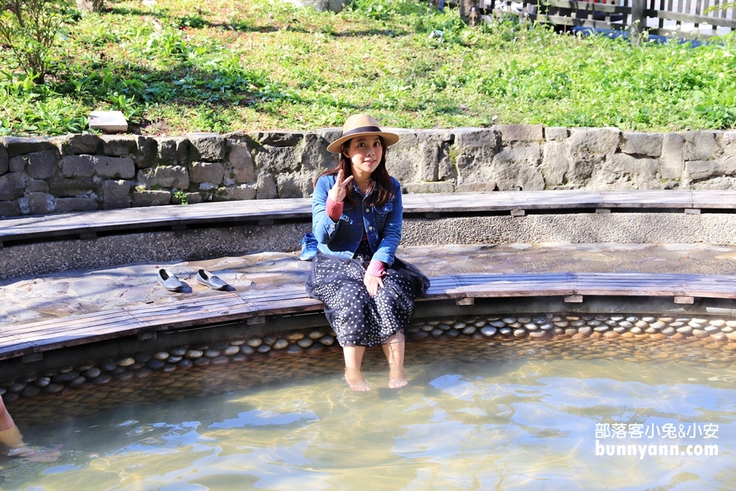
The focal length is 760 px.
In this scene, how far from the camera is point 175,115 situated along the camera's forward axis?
6.46 meters

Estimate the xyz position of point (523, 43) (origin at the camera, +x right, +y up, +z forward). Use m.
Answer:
(1.84, 2.38, 8.98)

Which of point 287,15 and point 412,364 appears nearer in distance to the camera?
point 412,364

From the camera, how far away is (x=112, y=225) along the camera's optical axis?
514cm

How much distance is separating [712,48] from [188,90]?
5.55 m

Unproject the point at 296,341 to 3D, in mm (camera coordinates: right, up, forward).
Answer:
(-387, -525, 4148)

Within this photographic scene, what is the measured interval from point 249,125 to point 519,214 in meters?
2.39

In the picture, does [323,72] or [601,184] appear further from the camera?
[323,72]

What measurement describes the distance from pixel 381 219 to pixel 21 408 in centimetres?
200

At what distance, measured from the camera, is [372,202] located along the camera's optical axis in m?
4.12

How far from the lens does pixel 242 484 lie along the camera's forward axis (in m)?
3.08

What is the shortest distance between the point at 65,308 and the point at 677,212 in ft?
14.4

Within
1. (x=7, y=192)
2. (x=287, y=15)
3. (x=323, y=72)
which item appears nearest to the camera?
(x=7, y=192)

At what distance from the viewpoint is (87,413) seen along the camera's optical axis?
354 centimetres

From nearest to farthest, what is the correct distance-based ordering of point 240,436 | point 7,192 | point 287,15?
point 240,436 → point 7,192 → point 287,15

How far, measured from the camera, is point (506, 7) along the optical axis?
1051 centimetres

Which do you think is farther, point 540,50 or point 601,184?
point 540,50

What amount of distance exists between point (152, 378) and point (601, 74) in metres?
5.74

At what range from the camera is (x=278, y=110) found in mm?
6762

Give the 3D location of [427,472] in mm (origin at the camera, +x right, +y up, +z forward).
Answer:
(246, -942, 3166)

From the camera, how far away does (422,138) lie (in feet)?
20.7

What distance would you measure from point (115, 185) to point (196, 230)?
2.78 ft

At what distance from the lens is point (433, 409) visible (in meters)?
3.68
